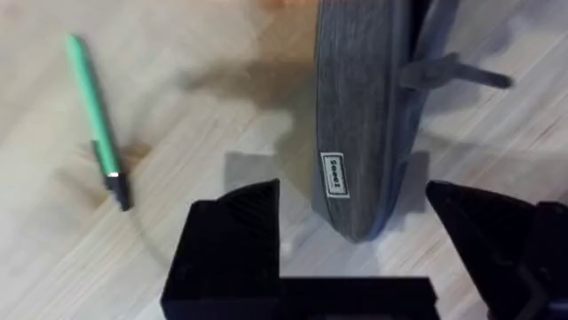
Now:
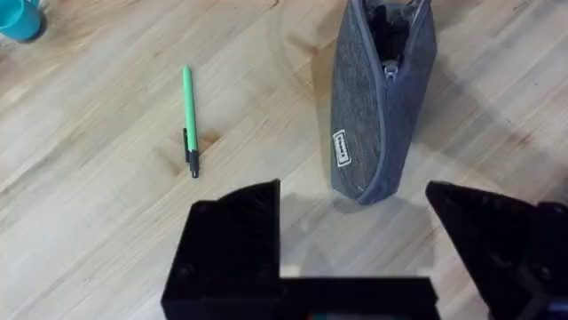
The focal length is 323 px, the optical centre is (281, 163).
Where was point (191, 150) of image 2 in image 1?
[110, 172]
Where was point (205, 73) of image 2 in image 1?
[109, 46]
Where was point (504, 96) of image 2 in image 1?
[533, 72]
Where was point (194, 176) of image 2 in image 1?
[123, 207]
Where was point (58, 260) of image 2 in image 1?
out of view
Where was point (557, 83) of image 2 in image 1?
out of view
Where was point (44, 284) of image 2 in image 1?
out of view
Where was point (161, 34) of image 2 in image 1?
out of view
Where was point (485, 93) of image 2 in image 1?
[511, 69]
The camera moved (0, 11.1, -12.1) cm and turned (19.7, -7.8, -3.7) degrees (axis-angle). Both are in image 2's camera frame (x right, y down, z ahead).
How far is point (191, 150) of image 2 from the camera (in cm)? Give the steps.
Same point in image 1: (110, 172)
Lens distortion: small
Corrected for the turn = (110, 172) rotated by (-19.7, 7.8, 3.7) degrees = (150, 275)
Disparity in y = 275 − 150 = 125 px
Pixels from centre = 275 − 163 = 112 px
Depth = (focal length × move down − pixels from centre × move ahead) / disparity = (323 × 11.1 − 112 × (-12.1)) / 125 = (3585.3 − (-1355.2)) / 125 = 4940.5 / 125 = 39.5 cm
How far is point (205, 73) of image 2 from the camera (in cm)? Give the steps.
Same point in image 1: (109, 46)
Lens distortion: small
Corrected for the turn = (109, 46) rotated by (-19.7, 7.8, 3.7) degrees = (174, 157)
Disparity in y = 157 − 73 = 84 px
Pixels from centre = 157 − 163 = -6 px
Depth = (focal length × move down − pixels from centre × move ahead) / disparity = (323 × 11.1 − (-6) × (-12.1)) / 84 = (3585.3 − 72.6) / 84 = 3512.7 / 84 = 41.8 cm
